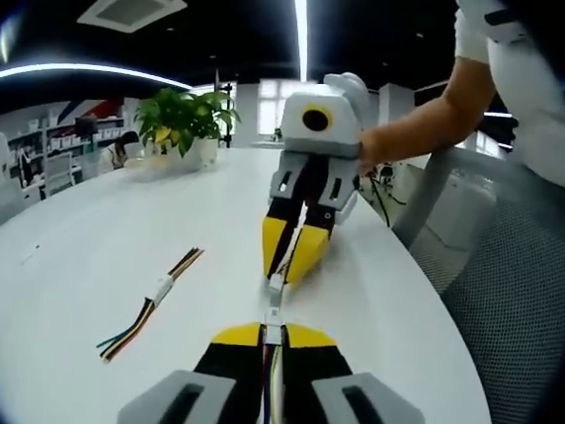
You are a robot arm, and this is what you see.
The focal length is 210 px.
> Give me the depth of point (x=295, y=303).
158 millimetres.
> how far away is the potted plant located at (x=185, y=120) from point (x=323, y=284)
634 millimetres.
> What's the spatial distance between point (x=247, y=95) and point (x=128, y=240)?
5439 millimetres.
